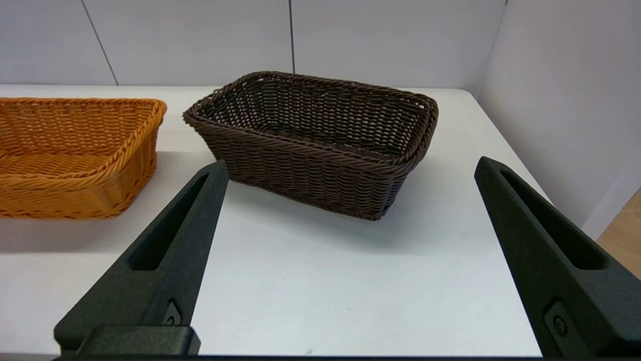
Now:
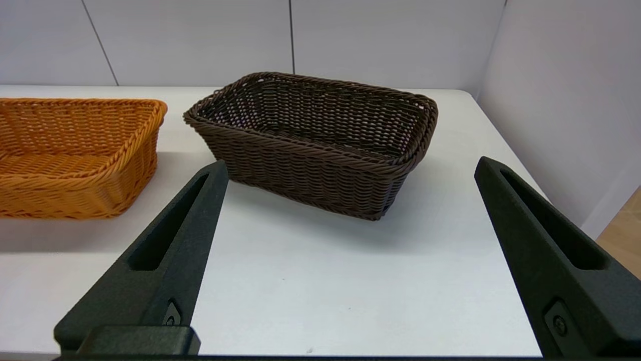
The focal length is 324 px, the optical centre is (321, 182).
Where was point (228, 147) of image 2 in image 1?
[227, 146]
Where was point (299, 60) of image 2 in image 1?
[298, 59]
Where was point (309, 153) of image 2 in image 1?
[309, 153]
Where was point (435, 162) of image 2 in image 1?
[435, 161]
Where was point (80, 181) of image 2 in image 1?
[79, 181]
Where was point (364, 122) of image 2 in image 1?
[365, 122]
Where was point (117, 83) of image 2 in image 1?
[117, 82]
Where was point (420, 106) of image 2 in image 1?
[421, 105]
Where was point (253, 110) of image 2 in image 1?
[253, 109]
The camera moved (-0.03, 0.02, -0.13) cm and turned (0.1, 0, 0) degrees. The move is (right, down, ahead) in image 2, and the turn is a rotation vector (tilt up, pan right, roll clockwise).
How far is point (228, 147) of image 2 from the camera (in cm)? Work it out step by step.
Match in image 1: (227, 146)
Lens distortion: small
Without the rotation = (227, 146) rotated by (-0.1, 0, 0) degrees = (227, 147)
Shift in x = 227 − 228 = -1 px, too small to triangulate
Estimated depth ≈ 38.8 cm
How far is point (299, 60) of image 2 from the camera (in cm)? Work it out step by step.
Match in image 1: (298, 59)
Lens distortion: small
Without the rotation = (298, 59) rotated by (-0.1, 0, 0) degrees = (298, 60)
Shift in x = 298 − 299 = -1 px, too small to triangulate
Estimated depth ≈ 65.0 cm
